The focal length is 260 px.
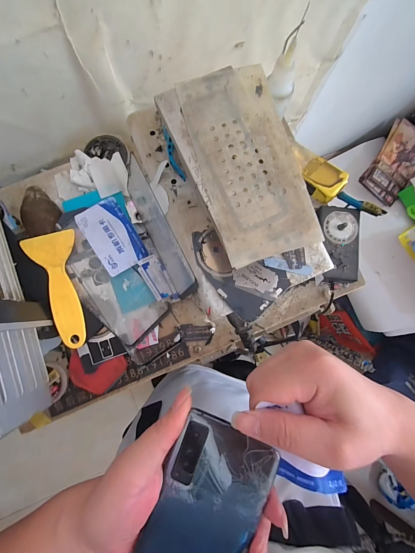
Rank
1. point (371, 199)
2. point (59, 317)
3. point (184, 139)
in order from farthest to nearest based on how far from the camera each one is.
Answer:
point (371, 199) > point (59, 317) > point (184, 139)

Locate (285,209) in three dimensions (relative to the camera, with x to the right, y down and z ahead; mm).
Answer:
(64, -55, 212)

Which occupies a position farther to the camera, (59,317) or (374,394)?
(59,317)

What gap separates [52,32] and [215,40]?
0.636 feet

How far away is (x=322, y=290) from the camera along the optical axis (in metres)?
0.335

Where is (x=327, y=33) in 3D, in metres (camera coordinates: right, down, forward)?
(0.184, -0.374, 0.399)

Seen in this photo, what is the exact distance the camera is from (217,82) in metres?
0.225

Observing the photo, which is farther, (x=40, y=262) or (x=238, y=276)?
(x=40, y=262)

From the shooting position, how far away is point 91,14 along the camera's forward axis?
26.5cm

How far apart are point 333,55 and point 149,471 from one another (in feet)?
2.087

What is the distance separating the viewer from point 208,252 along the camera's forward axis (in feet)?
0.856

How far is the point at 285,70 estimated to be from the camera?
0.903ft

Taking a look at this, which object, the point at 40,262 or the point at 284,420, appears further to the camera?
the point at 40,262

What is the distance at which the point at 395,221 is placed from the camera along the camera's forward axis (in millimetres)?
758

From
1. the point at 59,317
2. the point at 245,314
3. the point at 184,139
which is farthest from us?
the point at 59,317

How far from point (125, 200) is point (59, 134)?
163 millimetres

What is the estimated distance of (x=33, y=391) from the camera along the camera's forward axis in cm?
23.7

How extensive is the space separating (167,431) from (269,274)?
15.8cm

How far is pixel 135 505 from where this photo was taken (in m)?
0.172

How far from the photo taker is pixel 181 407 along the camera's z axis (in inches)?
7.48

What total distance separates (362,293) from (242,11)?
804 millimetres

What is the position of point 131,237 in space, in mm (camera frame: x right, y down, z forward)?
(-92, -47, 314)

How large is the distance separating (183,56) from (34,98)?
0.195m
